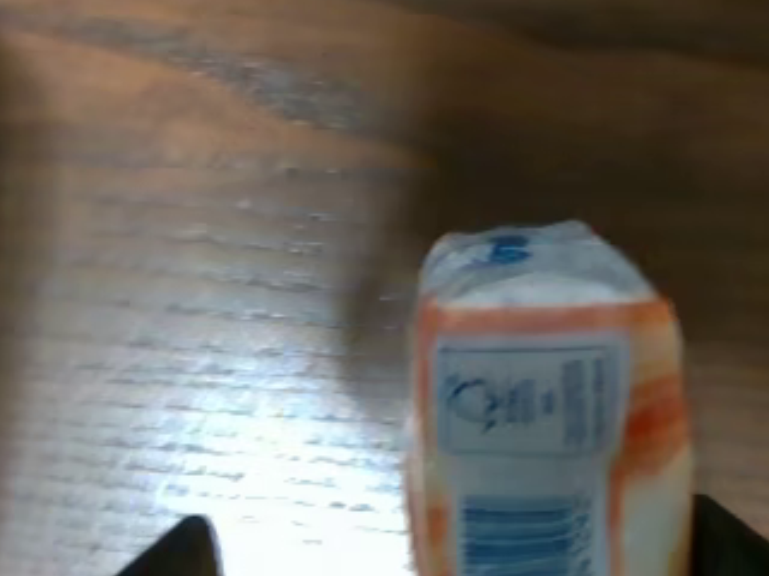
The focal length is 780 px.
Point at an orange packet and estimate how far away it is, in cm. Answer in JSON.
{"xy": [551, 445], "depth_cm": 7.1}
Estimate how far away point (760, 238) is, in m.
0.122
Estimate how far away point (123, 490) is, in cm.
13.5
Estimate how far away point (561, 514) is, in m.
0.073
